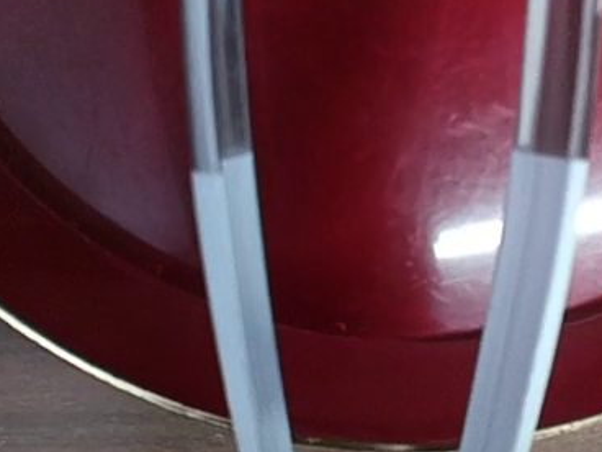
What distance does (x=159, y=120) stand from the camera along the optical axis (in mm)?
103

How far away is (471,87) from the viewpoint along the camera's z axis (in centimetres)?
10.0

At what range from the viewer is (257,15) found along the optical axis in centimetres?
9.6

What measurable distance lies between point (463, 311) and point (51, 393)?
107 millimetres

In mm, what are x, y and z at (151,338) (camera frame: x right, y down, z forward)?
(-30, 22, 105)

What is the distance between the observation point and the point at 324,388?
0.11m

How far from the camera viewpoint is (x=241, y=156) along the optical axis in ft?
0.23

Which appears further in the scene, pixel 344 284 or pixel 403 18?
pixel 344 284

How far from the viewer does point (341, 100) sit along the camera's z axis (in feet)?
0.33

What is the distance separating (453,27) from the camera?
0.312ft

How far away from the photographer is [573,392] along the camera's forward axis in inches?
4.05

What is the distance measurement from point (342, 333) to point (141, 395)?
45mm

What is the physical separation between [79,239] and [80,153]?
0.02 metres

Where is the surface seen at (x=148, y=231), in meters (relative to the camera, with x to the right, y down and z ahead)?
(-0.032, 0.001, 0.111)

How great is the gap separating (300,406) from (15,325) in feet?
0.18

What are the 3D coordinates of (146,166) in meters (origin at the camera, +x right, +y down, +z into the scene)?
(-0.031, -0.011, 0.107)

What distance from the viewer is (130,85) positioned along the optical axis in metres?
0.10

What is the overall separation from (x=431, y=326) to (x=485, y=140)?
0.139ft

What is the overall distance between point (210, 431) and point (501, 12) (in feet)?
0.39
